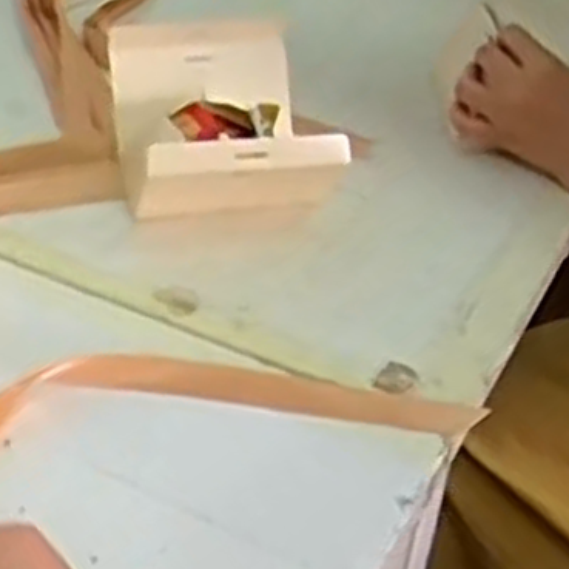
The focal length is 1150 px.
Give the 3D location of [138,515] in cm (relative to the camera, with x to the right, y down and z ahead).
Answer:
(-7.1, 11.2, 55.8)

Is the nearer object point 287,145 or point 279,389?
point 279,389

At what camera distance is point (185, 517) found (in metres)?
0.56

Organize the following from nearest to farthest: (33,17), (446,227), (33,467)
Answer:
1. (33,467)
2. (446,227)
3. (33,17)

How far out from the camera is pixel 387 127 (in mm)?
839

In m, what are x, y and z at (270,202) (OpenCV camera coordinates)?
(-0.009, -0.055, 0.774)

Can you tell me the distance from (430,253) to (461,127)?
5.55 inches

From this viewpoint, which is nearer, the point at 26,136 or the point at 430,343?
the point at 430,343

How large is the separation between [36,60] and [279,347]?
1.207 feet

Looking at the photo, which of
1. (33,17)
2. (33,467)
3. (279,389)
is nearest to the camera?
(33,467)

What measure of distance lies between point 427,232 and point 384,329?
4.04 inches

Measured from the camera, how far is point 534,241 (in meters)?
0.77

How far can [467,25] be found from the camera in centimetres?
87.1

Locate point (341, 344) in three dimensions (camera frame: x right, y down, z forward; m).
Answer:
(0.033, 0.035, 0.663)

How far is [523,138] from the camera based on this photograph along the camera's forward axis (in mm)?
810

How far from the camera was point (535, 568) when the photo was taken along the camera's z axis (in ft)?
3.20

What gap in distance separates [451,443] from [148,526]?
6.76 inches

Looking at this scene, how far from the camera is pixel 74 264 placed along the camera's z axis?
0.70 metres

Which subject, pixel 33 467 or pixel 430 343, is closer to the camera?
pixel 33 467

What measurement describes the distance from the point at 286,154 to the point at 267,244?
0.206 feet

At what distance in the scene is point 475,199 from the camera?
79.5 centimetres

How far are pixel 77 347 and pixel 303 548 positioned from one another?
185mm

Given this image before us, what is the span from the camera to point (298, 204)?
0.76 metres
